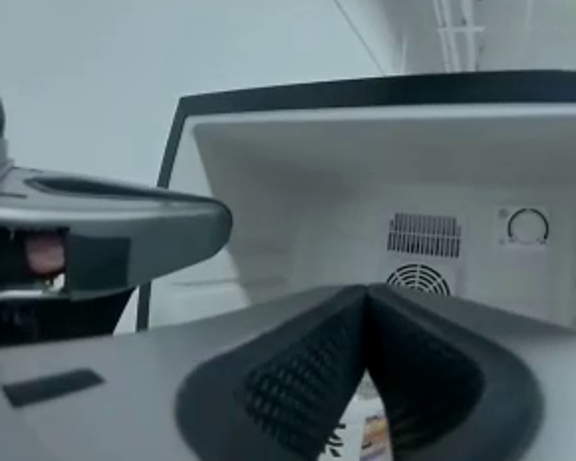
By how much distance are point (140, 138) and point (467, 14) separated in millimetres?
2364

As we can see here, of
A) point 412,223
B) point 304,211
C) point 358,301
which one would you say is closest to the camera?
point 358,301

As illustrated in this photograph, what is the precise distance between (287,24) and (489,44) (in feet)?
10.32

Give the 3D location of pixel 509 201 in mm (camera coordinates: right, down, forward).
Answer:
(244, -19, 279)

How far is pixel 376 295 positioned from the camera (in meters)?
0.10

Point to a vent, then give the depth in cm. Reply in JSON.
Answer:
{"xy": [422, 239], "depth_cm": 34.6}

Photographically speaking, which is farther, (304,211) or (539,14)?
(539,14)

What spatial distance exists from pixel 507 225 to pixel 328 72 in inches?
47.03

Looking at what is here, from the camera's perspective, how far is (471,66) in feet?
7.34

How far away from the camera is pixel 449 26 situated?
5.665 feet

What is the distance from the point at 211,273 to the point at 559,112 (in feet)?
1.24

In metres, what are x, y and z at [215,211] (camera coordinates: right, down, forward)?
(-0.034, -0.008, 0.146)

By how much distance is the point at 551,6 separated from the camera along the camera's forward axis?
162.7 centimetres

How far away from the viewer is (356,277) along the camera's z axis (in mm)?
397

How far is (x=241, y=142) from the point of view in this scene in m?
0.31

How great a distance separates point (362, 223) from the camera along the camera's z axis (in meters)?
0.39

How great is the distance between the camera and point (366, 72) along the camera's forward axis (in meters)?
1.51

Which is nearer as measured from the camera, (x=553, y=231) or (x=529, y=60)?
(x=553, y=231)
